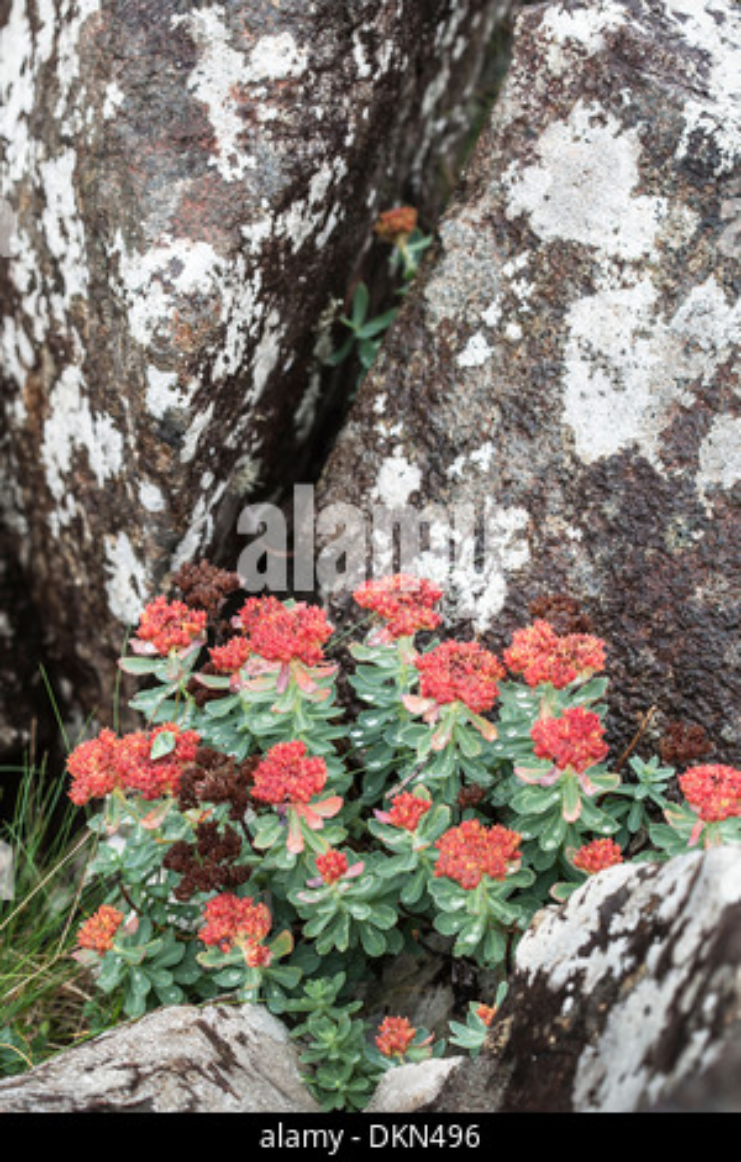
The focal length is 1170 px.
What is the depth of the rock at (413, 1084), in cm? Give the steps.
Edge pixels: (364, 1110), (462, 1057)
Physical size ~ 19.6 cm
Apparent size = sqrt((462 - 364)**2 + (1110 - 1057)**2) = 111 px
Depth = focal length * physical size / apparent size = 1170 * 19.6 / 111 = 206.6 cm
